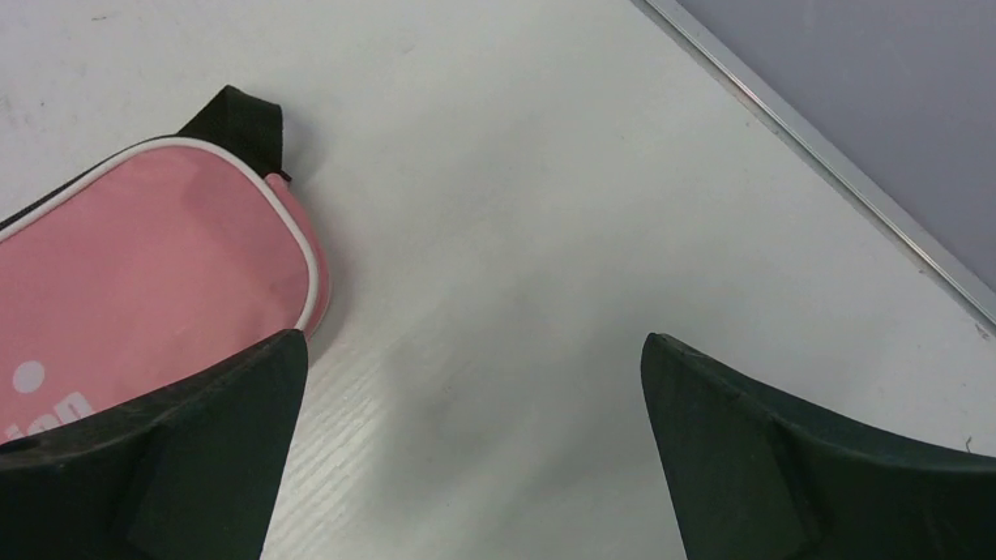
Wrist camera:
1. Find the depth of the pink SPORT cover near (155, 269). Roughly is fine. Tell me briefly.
The camera is 9 inches from the pink SPORT cover.
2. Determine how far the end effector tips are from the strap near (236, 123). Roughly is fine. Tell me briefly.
The gap is 5 inches.
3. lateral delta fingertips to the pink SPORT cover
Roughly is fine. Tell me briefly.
Should be 5 inches to the left.
